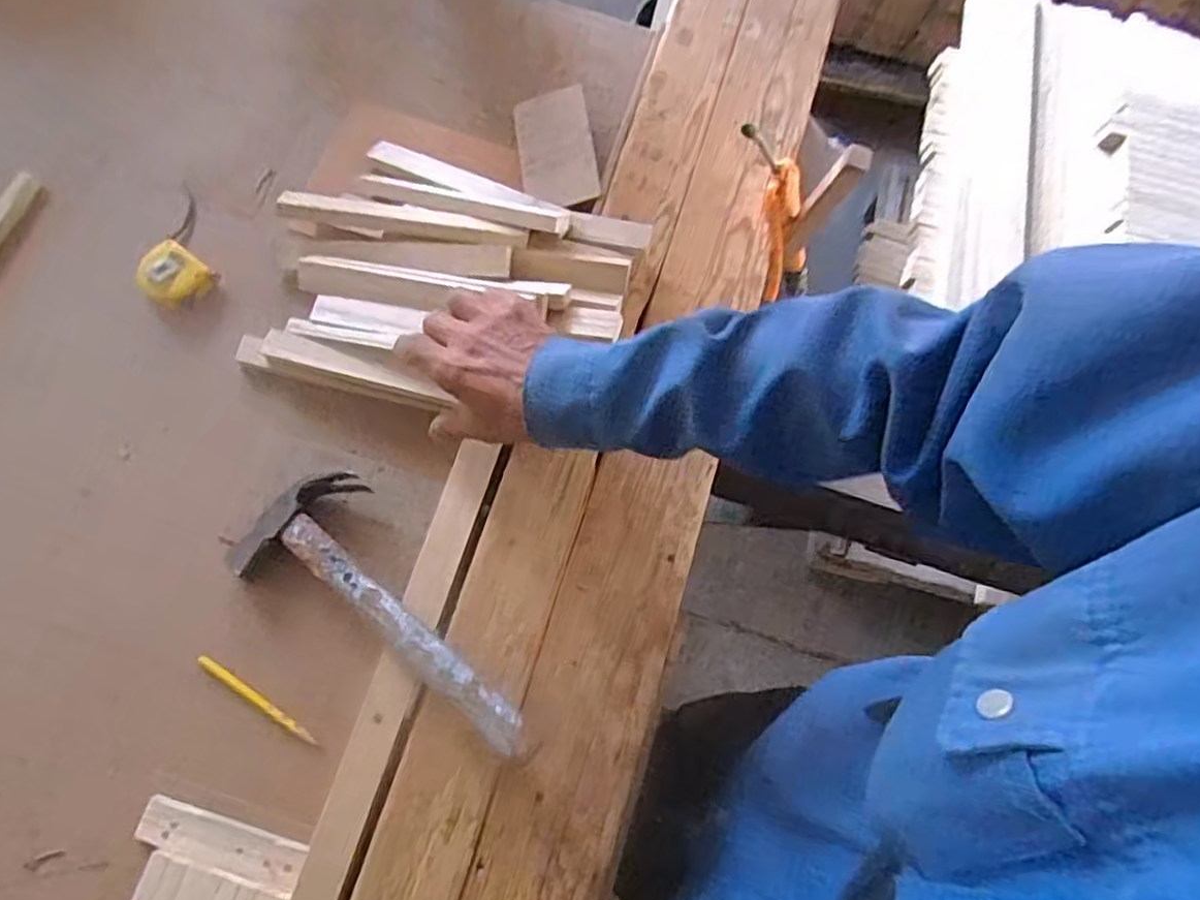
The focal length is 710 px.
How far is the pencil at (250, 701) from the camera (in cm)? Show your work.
Edges: (199, 658), (317, 746)
Real span across the view ≈ 11.6 cm
Apparent span = sqrt((317 - 199)^2 + (746 - 658)^2) = 147 px
Distance from the camera = focal length * real span / apparent span = 710 * 11.6 / 147 = 56.0 cm
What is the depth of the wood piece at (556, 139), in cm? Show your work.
Edges: (551, 90), (569, 209)
Real span across the view ≈ 11.8 cm
Apparent span = sqrt((569 - 551)^2 + (209 - 90)^2) = 120 px
Distance from the camera = focal length * real span / apparent span = 710 * 11.8 / 120 = 69.8 cm
